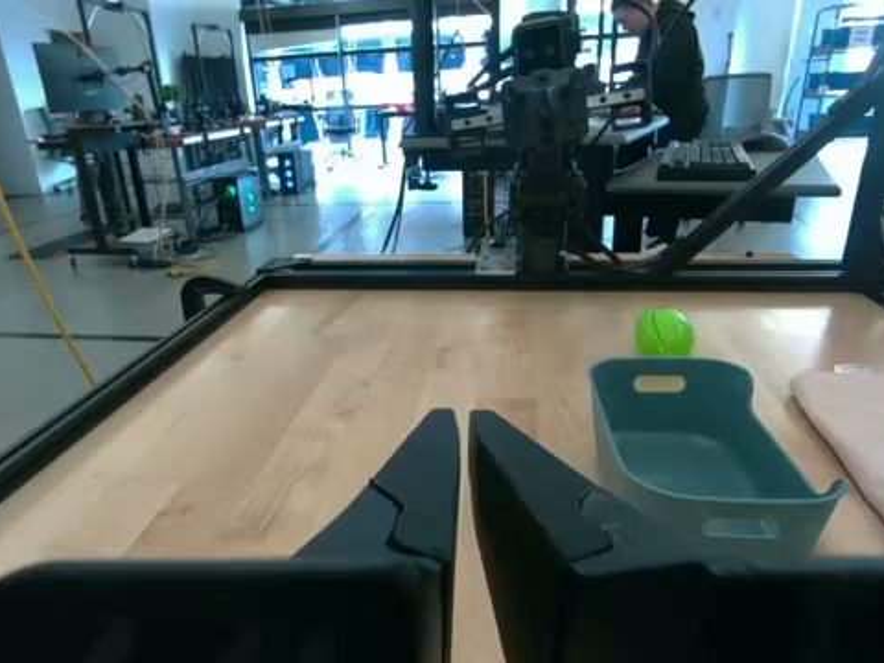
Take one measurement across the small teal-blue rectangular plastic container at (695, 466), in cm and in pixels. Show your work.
Actual size ≈ 16.5 cm
Edges: (591, 370), (822, 530)
Apparent size = √((822 - 591)² + (530 - 370)²) = 281 px
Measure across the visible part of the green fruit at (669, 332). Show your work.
Actual size ≈ 4.8 cm
Edges: (636, 332), (693, 332)
Apparent size = 693 - 636 = 57 px
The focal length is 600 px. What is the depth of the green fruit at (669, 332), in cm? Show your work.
Depth = focal length × actual size / apparent size = 600 × 4.8 / 57 = 50.5 cm
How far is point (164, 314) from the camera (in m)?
3.135
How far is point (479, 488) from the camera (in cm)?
9.5
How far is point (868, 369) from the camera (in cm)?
47.9
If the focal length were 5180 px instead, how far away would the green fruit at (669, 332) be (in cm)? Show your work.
Depth = focal length × actual size / apparent size = 5180 × 4.8 / 57 = 436.2 cm
